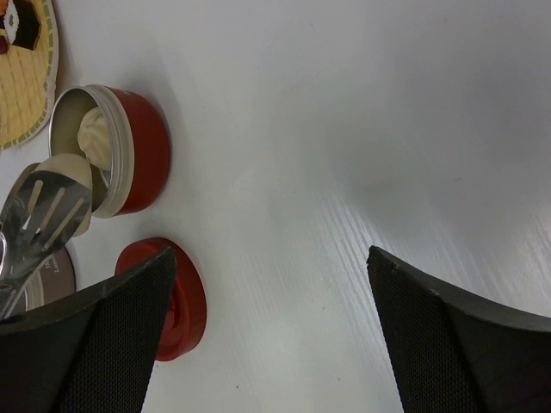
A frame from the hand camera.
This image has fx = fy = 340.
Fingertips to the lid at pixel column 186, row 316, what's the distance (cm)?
17.3 cm

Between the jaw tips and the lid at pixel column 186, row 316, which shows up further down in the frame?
the lid at pixel column 186, row 316

